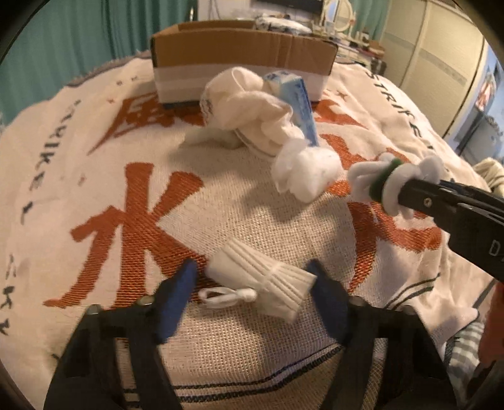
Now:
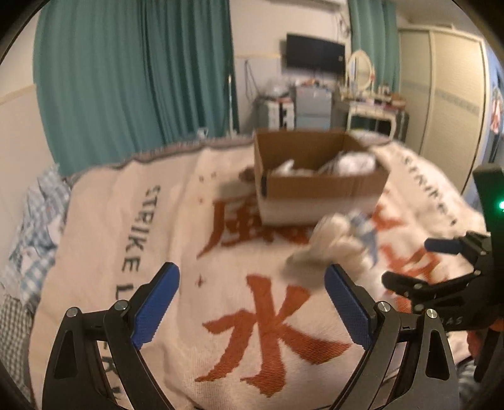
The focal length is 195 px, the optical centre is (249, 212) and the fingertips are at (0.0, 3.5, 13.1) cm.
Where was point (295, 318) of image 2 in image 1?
[173, 216]
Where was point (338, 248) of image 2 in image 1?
[238, 102]
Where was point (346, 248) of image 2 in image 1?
[252, 101]
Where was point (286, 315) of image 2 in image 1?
[161, 212]
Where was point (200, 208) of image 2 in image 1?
[107, 107]
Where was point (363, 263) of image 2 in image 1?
[285, 130]
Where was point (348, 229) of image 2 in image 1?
[260, 83]
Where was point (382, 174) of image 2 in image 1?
[325, 46]
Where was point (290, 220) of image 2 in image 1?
[192, 96]
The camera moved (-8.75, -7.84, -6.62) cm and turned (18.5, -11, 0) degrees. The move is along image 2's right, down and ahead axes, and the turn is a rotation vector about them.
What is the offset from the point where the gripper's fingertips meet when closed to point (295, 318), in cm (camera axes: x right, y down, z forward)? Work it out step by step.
In image 1: (173, 216)
Lens distortion: too large to triangulate
Depth by eye ≈ 20.7 cm
Right of the camera ≈ 5.6 cm
Down from the camera ≈ 12.9 cm
Offset = (right, down, depth) − fingertips = (5.6, 12.9, 20.7) − (0.0, 3.5, 13.1) = (5.6, 9.4, 7.6) cm
Between the fingers? no
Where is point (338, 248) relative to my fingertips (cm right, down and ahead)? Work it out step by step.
In image 1: (238, 102)
Lens distortion: too large to triangulate
Depth by eye ≈ 21.4 cm
Right of the camera ≈ 10.7 cm
Down from the camera ≈ 4.3 cm
Offset = (right, down, depth) − fingertips = (10.7, 4.3, 21.4) − (0.0, 3.5, 13.1) = (10.7, 0.8, 8.3) cm
Between the fingers? no
